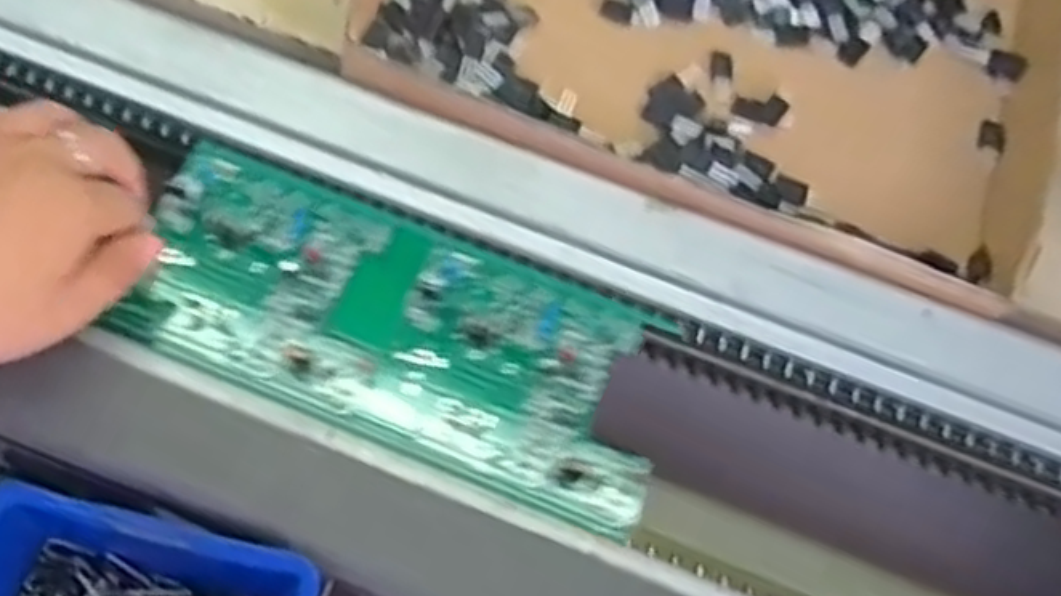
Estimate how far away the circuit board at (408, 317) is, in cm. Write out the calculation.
Opposite edges: (140, 283), (646, 495)
Actual span: about 22.0 cm
Apparent span = sqrt((646 - 140)^2 + (495 - 283)^2) = 549 px
Focal length: about 1000 px
Depth = focal length * actual span / apparent span = 1000 * 22.0 / 549 = 40.1 cm
